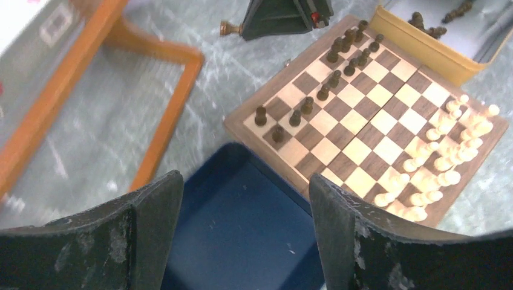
**Distance-wise, which is closer to the fingertips: the chessboard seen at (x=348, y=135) or the dark pawn seen at (x=261, y=118)?**
The dark pawn.

**What's the forward offset of the blue tray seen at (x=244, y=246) from the fingertips along the tool axis?**
29 millimeters.

